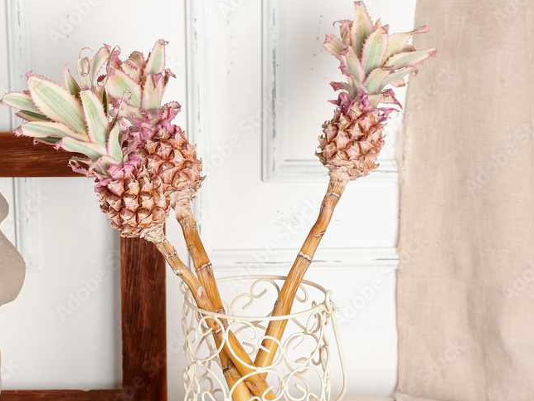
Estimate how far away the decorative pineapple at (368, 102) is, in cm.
76.6
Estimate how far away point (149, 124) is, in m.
0.712
